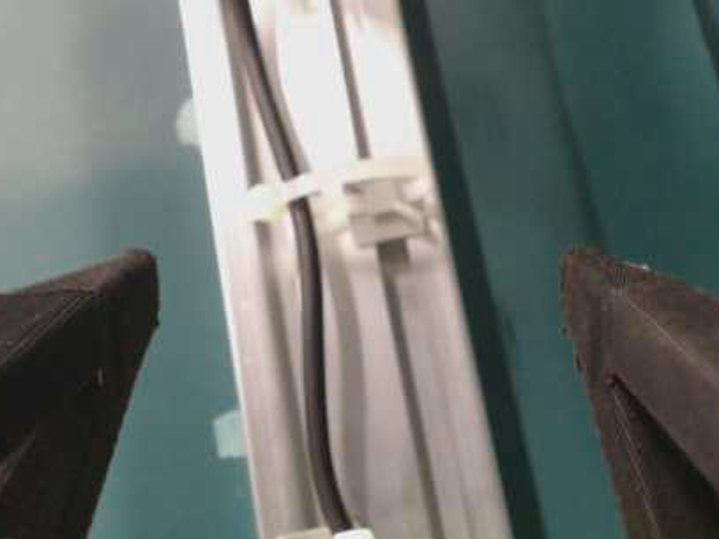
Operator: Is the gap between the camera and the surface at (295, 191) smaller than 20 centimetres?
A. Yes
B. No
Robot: B
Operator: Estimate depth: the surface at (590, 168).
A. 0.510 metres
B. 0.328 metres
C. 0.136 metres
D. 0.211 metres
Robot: B
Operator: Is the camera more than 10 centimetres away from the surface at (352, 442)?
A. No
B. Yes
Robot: B
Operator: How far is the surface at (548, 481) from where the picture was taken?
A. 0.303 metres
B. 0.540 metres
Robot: A
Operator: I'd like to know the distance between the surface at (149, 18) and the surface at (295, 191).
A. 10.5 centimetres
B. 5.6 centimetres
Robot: A
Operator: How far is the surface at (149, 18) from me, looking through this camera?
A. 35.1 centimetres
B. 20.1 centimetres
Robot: A
